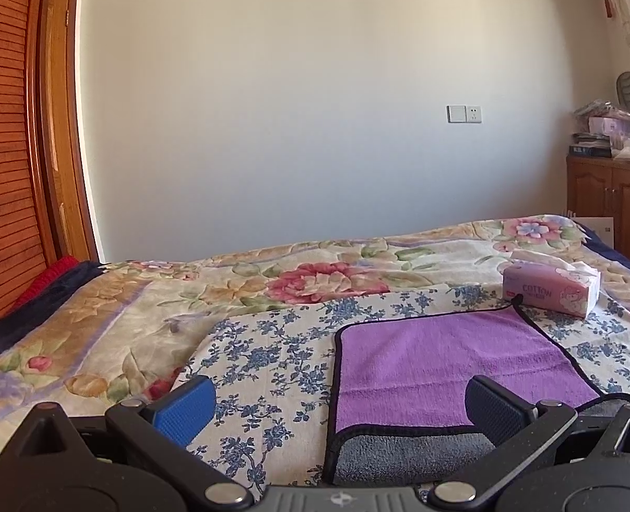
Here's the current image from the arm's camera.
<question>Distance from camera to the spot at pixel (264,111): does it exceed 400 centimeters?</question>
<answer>No</answer>
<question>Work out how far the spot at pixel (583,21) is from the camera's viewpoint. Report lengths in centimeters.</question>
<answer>That's 150.1 centimeters.</answer>
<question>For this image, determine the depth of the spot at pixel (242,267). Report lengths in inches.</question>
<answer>Its depth is about 40.8 inches.</answer>
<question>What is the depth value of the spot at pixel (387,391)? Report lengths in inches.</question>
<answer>Somewhere near 15.8 inches.</answer>
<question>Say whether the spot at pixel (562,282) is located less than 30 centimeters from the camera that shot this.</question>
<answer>No</answer>
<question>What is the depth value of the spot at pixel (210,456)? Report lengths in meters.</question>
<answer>0.328 meters.</answer>
